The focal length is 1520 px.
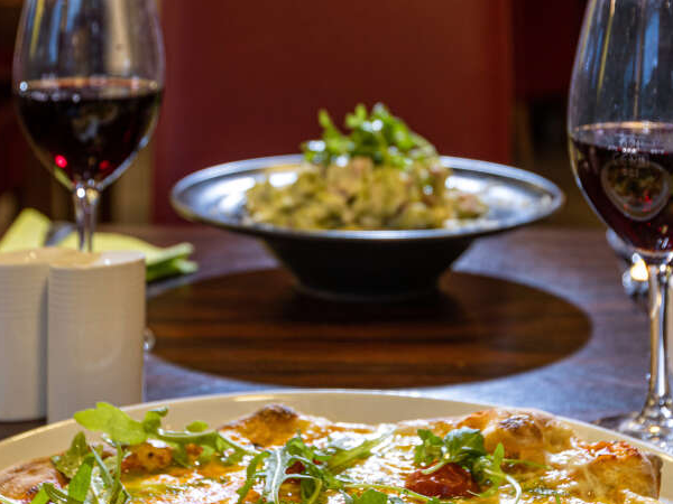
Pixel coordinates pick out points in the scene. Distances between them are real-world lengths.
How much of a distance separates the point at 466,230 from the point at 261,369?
20 cm

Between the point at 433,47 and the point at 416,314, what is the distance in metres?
0.89

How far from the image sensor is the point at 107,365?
856 millimetres

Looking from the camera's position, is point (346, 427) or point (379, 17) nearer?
point (346, 427)

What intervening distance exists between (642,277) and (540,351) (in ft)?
0.39

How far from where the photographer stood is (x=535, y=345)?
1055 millimetres

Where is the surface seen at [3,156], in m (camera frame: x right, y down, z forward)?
(-0.83, -0.24, 3.81)

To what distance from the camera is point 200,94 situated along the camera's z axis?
194 centimetres

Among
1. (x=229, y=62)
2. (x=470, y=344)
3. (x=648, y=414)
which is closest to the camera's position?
(x=648, y=414)

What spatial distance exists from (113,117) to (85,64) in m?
0.05

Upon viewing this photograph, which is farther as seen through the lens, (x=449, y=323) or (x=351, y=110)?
(x=351, y=110)

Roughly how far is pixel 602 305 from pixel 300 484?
583mm

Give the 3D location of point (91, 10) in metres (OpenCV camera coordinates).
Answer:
(-0.18, -0.18, 1.11)

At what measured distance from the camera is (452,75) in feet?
6.45

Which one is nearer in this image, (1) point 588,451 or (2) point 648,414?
(1) point 588,451

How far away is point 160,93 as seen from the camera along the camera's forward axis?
1129mm

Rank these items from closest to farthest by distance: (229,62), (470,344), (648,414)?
(648,414) → (470,344) → (229,62)

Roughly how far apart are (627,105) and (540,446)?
0.20m

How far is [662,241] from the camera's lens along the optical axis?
0.81 m

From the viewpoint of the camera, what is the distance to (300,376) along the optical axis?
3.22ft

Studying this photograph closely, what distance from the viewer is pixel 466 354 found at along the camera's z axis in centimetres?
103

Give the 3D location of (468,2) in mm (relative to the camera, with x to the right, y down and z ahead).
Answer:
(172, -325, 1967)

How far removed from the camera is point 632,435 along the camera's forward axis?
0.82m
